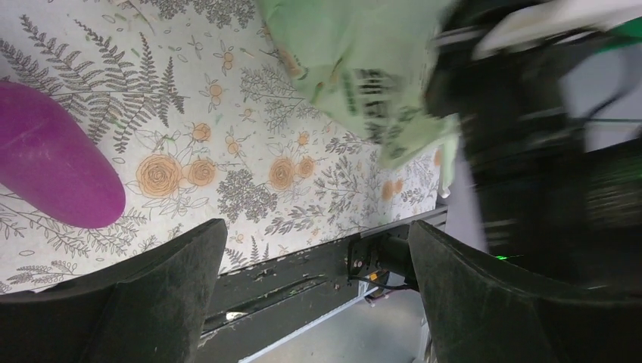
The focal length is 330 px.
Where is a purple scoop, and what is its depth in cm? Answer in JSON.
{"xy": [57, 170], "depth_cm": 21.0}
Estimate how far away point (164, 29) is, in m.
0.28
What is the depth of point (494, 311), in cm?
7.7
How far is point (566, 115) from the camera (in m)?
0.16
